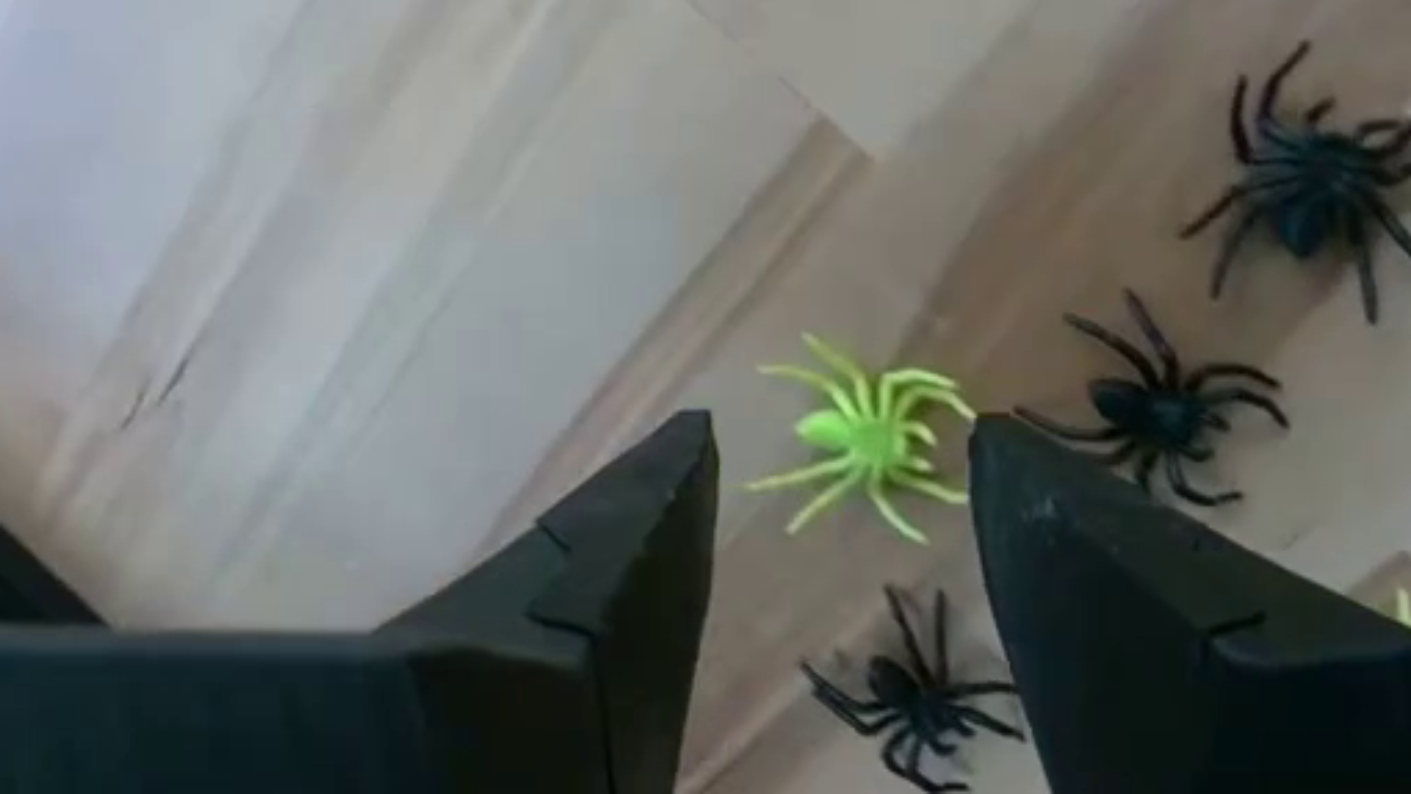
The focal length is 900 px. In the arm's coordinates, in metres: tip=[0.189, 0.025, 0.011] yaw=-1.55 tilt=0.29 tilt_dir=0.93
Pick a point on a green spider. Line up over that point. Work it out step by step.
Green spider: pixel (856, 432)
Spot straight below the gripper: (878, 403)
Gap right in the picture ≈ -0.003 m
Gap up in the picture ≈ -0.004 m
Picture right, in the arm's axes = (cos(yaw), sin(yaw)) = (cos(-1.55), sin(-1.55)) = (0.021, -1.000)
Picture up, in the arm's axes = (-sin(yaw), cos(yaw)) = (1.000, 0.021)
Move = gap right * picture right + gap up * picture up = -0.003 * (0.021, -1.000) + (-0.004) * (1.000, 0.021) = (-0.004, 0.003) m
Goal = tip + move = (0.189, 0.025) + (-0.004, 0.003) = (0.185, 0.028) m
Length of the move = sqrt((-0.004)^2 + 0.003^2) = 0.005 m
Lined up already (within 0.02 m)? 0.005 < 0.02, so yes
